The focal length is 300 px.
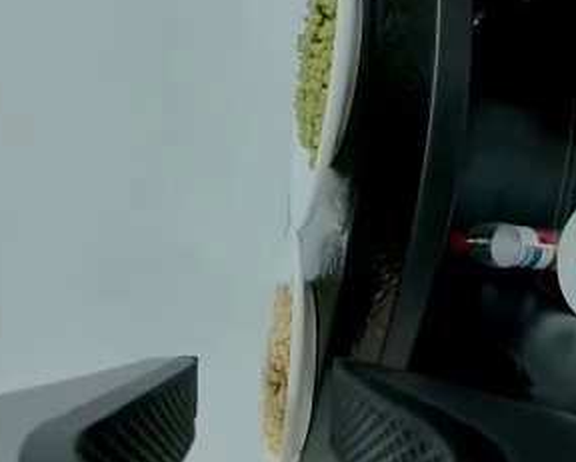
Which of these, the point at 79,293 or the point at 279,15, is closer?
the point at 279,15

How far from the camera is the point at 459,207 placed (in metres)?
0.39

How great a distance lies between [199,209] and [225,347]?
25.3 cm

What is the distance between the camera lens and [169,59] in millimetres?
362

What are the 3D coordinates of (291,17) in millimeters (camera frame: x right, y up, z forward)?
(8, 290, 355)

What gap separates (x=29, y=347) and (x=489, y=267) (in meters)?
0.86

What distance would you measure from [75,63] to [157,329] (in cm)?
46.1

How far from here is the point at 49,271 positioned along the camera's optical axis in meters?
0.45

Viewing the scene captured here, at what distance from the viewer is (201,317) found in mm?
492

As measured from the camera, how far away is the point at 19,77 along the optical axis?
34.5 cm

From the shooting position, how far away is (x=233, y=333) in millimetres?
505

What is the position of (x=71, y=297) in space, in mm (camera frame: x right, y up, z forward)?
(-394, -128, 471)

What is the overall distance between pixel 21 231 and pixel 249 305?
17.06 inches

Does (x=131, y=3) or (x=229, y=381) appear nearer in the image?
(x=131, y=3)

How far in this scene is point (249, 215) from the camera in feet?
1.45

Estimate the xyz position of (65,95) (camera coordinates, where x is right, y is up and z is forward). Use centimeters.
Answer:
(-34.0, 20.6, 36.4)

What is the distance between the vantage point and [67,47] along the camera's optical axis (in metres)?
0.34

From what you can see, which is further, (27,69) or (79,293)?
(79,293)

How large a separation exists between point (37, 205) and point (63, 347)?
299 mm

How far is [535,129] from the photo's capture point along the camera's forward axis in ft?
1.21

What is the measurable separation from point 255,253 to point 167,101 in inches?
10.22
